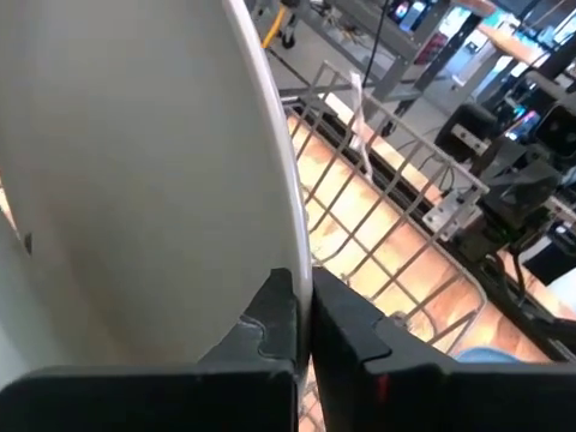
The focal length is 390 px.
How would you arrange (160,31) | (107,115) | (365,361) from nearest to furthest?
(365,361), (160,31), (107,115)

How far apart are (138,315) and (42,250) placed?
0.074m

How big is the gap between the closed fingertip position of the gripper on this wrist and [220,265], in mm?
30

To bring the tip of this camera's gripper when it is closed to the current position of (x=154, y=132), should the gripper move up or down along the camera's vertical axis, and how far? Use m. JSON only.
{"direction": "up", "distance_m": 0.048}

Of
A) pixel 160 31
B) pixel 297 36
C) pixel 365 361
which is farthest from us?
pixel 297 36

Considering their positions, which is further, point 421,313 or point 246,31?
point 421,313

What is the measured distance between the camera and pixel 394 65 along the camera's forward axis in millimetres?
2100

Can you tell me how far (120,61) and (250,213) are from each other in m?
0.069

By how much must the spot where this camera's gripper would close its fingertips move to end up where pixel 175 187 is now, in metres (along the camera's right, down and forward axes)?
(-0.041, -0.030, 0.019)

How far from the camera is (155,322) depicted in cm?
15.9

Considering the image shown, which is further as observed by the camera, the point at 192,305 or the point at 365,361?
the point at 192,305

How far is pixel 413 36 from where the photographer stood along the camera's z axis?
2.003m

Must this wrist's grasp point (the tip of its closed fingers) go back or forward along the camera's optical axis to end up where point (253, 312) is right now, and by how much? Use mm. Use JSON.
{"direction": "back", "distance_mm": 35}

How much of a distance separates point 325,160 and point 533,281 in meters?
0.432

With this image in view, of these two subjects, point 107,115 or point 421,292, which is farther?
point 421,292

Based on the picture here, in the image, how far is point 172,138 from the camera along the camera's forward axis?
4.82 inches

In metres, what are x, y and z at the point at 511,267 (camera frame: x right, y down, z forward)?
(0.371, 0.085, 0.667)

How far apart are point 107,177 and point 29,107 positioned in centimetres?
5.6

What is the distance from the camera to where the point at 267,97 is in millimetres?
83

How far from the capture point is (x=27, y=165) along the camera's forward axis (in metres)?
0.183

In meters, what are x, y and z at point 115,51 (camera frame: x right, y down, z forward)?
(-0.057, -0.055, 0.125)

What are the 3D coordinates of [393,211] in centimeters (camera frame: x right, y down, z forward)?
(16.8, -0.7, 63.9)

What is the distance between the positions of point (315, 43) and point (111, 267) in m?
3.381

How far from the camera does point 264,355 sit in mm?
60

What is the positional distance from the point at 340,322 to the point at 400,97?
2.469 m

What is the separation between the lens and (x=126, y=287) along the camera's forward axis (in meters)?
0.166

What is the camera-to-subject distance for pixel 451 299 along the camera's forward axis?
1.816 feet
